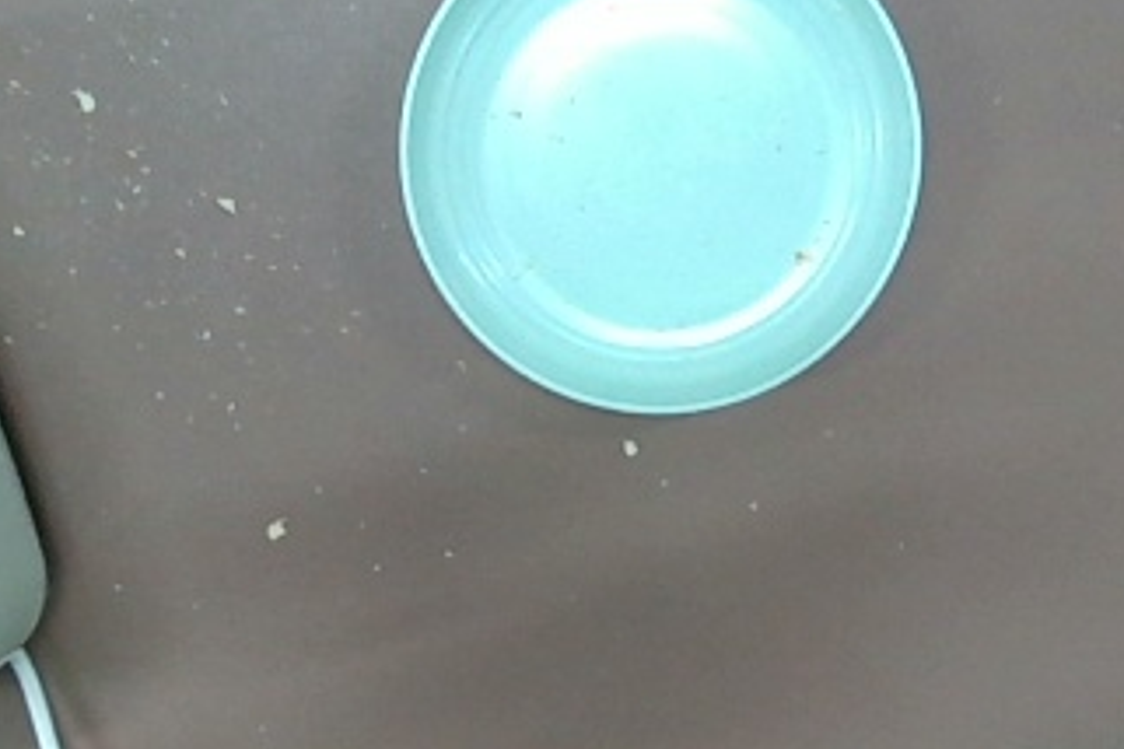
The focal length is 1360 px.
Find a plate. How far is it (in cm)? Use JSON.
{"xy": [660, 127], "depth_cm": 53.0}
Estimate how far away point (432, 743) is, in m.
0.591
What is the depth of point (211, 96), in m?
0.523
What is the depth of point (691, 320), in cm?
54.8
